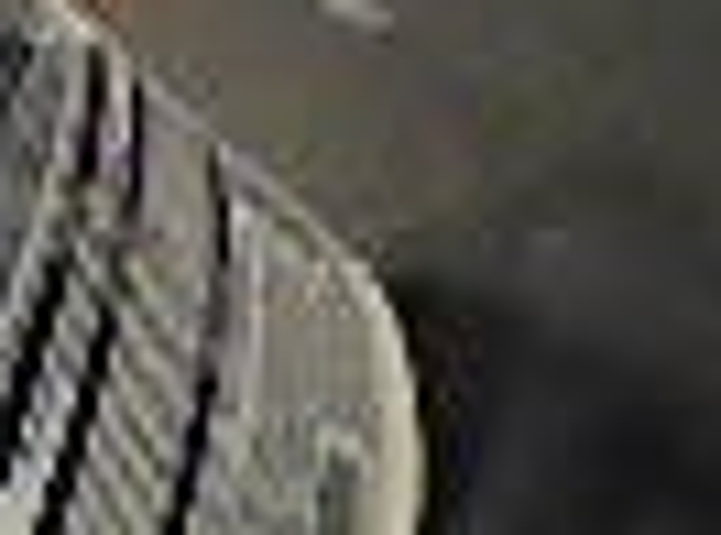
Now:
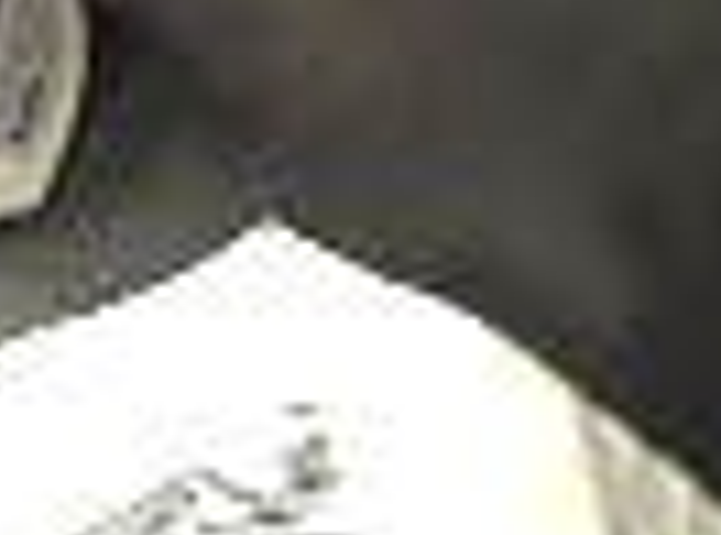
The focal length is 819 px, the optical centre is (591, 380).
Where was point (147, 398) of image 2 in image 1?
out of view
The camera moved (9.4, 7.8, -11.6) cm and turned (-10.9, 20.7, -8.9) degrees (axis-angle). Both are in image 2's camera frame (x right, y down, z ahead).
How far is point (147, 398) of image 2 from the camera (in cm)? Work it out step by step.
Match in image 1: out of view, so can't triangulate
Depth by eye ≈ 21.2 cm
